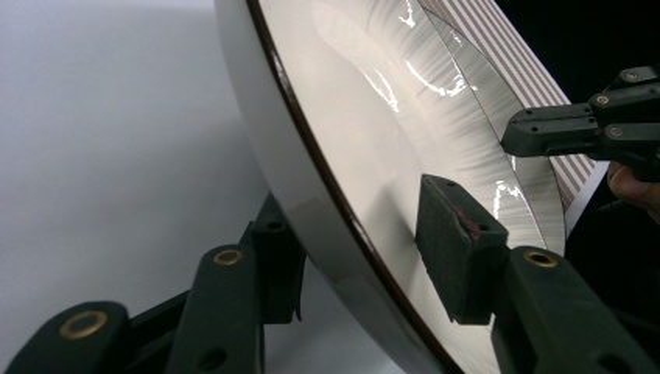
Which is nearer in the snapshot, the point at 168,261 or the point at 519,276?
the point at 519,276

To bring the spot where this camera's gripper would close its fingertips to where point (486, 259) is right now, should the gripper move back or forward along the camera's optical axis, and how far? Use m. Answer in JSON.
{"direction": "back", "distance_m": 0.041}

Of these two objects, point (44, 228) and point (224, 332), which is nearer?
point (224, 332)

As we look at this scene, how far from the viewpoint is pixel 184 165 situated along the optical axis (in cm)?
13.3

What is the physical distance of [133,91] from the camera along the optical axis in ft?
0.439

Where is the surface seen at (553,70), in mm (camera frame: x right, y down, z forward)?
(306, -157, 455)

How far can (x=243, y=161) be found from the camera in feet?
0.485

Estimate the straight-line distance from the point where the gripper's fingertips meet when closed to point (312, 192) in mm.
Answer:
56

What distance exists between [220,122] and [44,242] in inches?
3.01

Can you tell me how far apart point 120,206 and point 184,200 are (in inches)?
0.82

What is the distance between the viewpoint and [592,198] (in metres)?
0.311

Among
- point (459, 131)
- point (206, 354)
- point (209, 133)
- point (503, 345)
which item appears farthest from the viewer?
point (459, 131)

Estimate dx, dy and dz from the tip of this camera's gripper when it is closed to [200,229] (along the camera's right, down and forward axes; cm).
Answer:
(-5.9, 1.0, 1.3)

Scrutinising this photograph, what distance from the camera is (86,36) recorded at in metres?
0.133

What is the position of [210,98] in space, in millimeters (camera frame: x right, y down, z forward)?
(-53, -39, 152)

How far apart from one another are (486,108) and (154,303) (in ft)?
0.659

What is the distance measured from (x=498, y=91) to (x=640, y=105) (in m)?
0.068

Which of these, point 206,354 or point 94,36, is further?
point 94,36

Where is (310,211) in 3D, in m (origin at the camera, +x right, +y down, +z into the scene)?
(-0.003, 0.004, 0.061)

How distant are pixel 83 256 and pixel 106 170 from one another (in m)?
0.030

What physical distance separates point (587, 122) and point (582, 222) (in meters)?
0.163

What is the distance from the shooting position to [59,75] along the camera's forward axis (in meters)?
0.121

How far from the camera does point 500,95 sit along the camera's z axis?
0.686 feet

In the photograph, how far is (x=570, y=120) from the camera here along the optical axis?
0.165m

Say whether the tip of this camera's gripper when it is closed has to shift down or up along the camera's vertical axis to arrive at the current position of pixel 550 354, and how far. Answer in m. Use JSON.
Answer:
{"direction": "down", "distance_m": 0.018}

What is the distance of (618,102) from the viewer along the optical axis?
0.165 metres

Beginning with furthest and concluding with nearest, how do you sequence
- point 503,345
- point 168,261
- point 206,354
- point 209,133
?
point 209,133 > point 168,261 > point 503,345 > point 206,354
